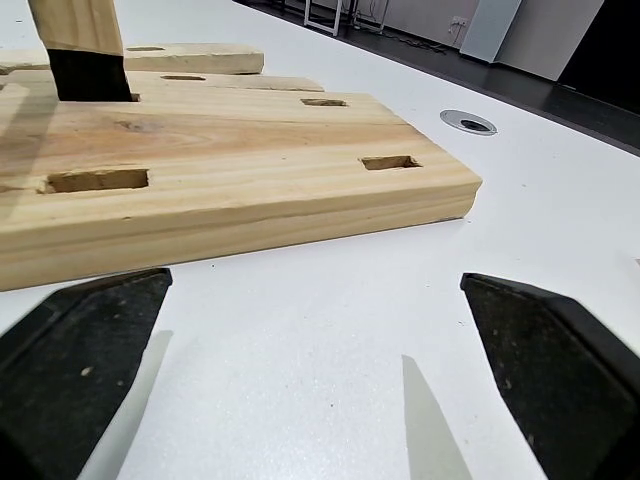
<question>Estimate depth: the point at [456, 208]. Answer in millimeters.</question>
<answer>184 millimeters.</answer>
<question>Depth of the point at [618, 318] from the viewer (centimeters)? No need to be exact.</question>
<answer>15 centimeters.</answer>
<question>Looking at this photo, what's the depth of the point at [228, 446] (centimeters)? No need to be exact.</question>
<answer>9 centimeters.</answer>
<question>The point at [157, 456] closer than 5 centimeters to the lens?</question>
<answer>No.</answer>
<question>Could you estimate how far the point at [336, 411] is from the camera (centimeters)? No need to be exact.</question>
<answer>10 centimeters.</answer>
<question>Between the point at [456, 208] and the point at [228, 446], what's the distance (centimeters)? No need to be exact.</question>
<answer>17 centimeters.</answer>
